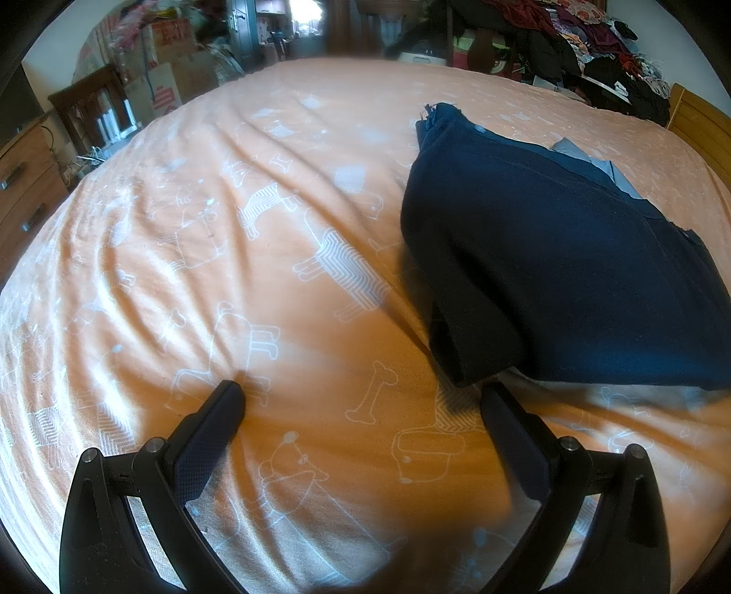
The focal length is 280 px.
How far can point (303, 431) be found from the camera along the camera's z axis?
0.334 feet

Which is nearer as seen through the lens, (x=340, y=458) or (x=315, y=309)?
(x=340, y=458)

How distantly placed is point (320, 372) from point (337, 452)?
0.114 feet

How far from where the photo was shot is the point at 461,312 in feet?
0.338

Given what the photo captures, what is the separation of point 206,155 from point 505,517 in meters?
0.383

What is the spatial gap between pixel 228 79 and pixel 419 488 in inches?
79.32

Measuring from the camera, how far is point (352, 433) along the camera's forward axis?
4.01 inches

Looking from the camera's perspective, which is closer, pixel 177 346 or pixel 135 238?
pixel 177 346

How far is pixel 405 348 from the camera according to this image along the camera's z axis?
0.407 feet

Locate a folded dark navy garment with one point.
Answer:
[561, 275]

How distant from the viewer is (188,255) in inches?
6.08

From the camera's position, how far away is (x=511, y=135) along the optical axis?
32.2 centimetres

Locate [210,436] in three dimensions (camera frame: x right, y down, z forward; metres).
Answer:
(-0.053, 0.044, 0.079)

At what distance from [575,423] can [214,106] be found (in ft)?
2.201

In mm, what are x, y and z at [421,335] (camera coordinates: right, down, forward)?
(25, 13, 127)

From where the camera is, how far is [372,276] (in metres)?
0.144

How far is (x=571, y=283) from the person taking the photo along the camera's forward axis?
0.357ft

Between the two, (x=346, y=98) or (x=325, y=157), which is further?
(x=346, y=98)
